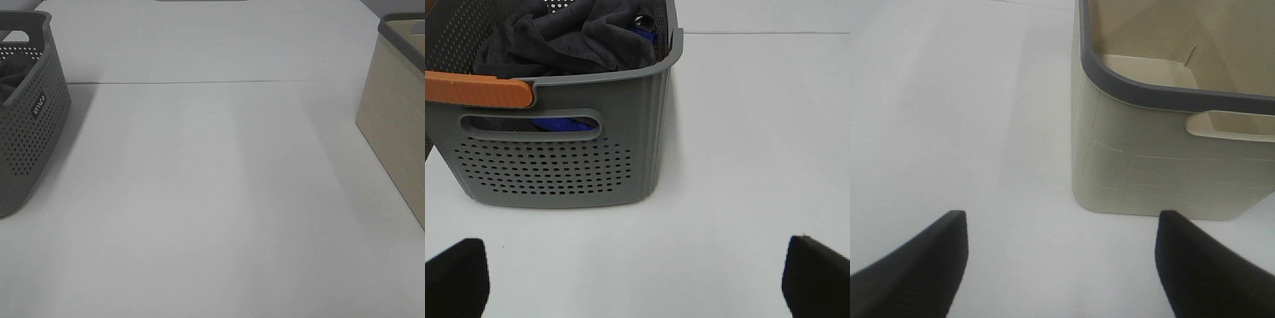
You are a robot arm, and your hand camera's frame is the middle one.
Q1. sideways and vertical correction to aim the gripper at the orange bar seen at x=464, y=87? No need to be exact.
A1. left by 13 cm, up by 3 cm

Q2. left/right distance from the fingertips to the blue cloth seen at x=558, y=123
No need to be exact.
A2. left by 9 cm

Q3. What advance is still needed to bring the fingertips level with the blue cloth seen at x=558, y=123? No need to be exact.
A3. roughly 33 cm

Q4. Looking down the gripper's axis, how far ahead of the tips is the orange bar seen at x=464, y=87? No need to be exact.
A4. roughly 19 cm

